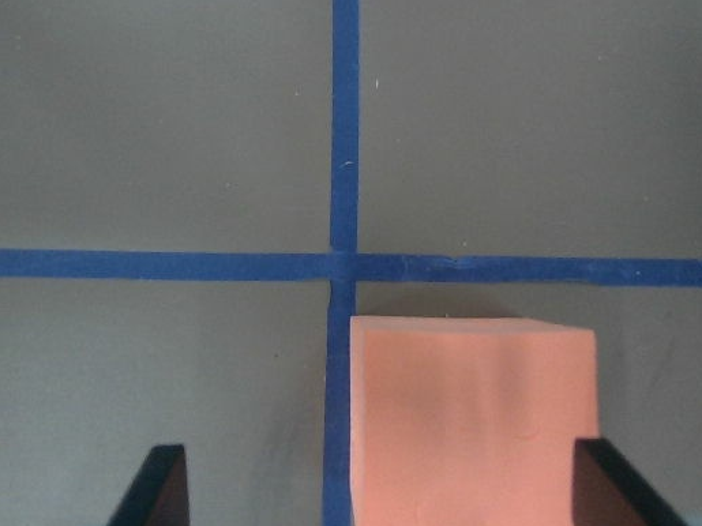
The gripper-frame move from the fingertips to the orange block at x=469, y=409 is 2.5 centimetres to the right, 1.0 centimetres up and 0.6 centimetres forward.
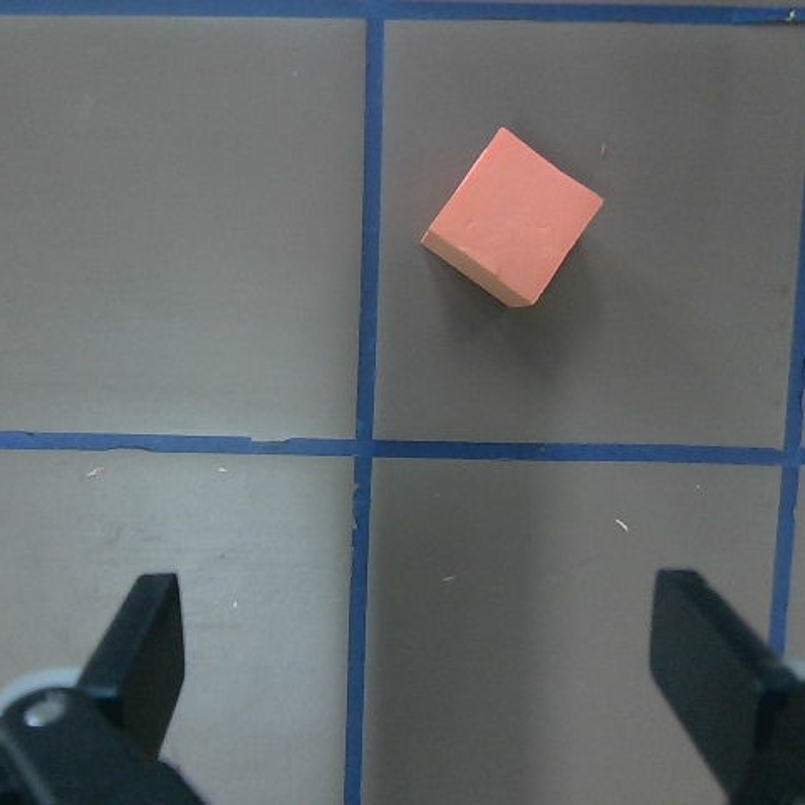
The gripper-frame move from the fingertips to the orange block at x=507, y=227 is 5.4 centimetres to the right, 7.4 centimetres up and 23.7 centimetres forward.
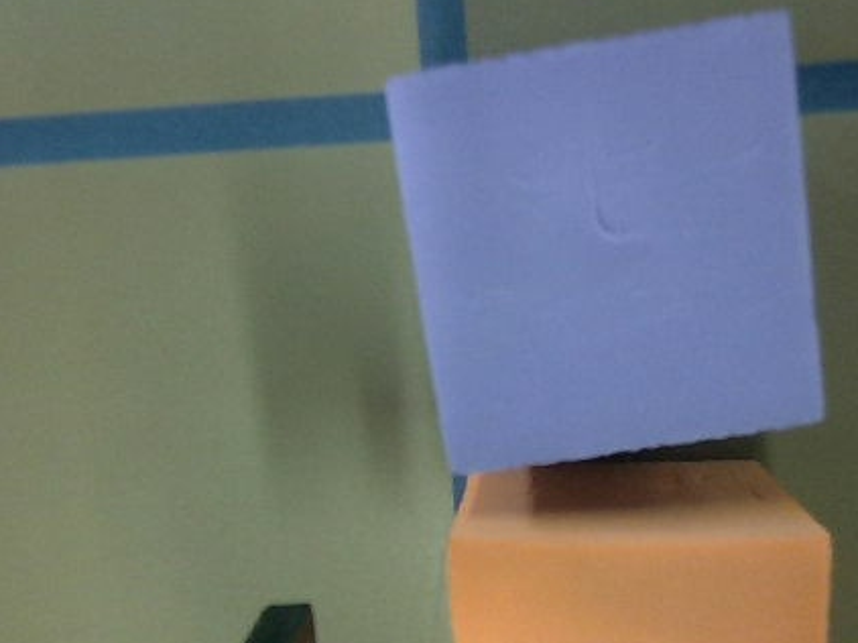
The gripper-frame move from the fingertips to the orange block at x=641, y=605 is 0.5 centimetres to the right, 0.9 centimetres up and 1.2 centimetres back.
